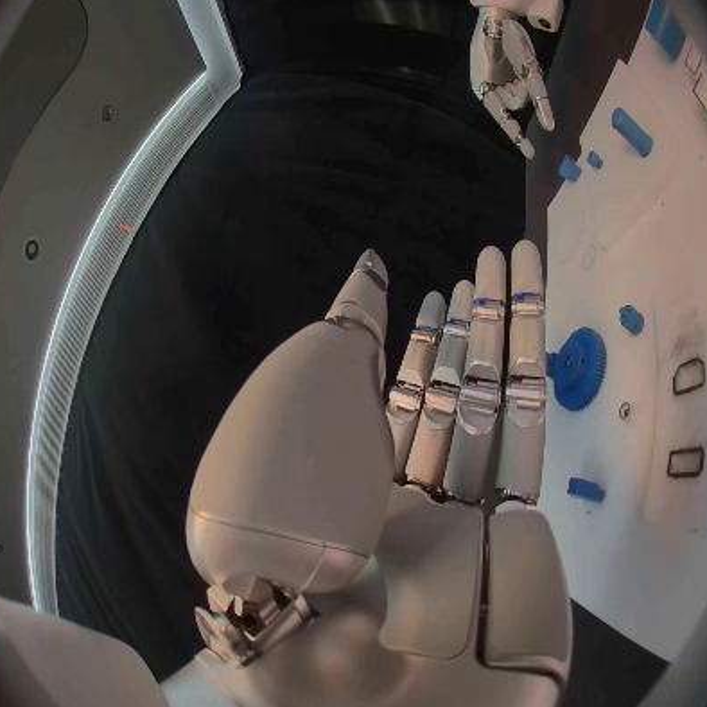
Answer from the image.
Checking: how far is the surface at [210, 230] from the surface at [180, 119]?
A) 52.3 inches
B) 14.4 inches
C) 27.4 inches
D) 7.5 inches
C

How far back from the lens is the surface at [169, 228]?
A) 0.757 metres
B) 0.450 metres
A

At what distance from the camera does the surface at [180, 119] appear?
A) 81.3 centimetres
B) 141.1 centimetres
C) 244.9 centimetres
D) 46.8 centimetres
A

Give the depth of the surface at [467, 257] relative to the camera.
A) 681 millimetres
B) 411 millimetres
A

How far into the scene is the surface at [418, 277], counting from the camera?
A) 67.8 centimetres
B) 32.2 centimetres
A

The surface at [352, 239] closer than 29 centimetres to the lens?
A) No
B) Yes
A

